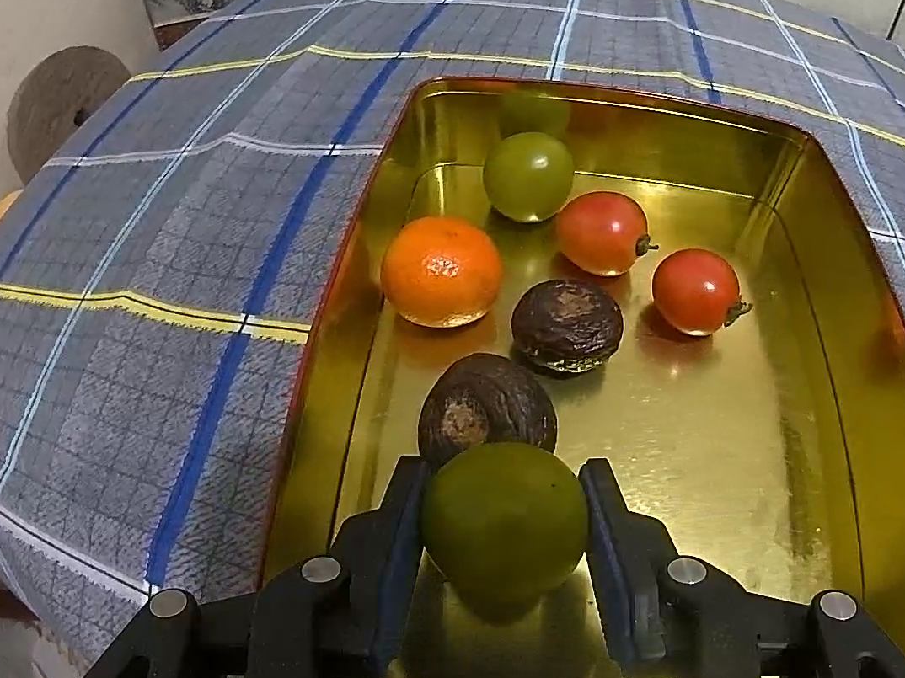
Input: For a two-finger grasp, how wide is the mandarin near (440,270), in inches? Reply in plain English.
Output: The span of the mandarin near (440,270) from edge to edge is 1.5 in.
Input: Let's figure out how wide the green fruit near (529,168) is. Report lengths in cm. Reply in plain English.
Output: The estimated width of the green fruit near (529,168) is 3.5 cm.
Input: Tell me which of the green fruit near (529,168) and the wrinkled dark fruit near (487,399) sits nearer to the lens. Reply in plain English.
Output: Of the green fruit near (529,168) and the wrinkled dark fruit near (487,399), the camera is closer to the wrinkled dark fruit.
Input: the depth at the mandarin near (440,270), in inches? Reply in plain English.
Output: The distance from the camera to the mandarin near (440,270) is 6.3 in.
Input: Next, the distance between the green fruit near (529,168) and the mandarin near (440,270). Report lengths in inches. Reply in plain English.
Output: A straight line from the green fruit near (529,168) to the mandarin near (440,270) would be 2.4 in long.
